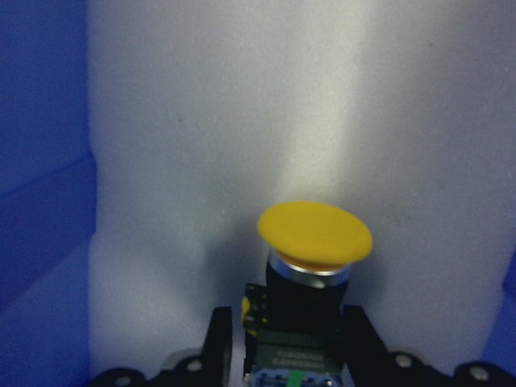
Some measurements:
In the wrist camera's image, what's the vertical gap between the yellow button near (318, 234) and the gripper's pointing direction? Up 0.047 m
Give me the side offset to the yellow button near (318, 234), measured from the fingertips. Right 0.008 m
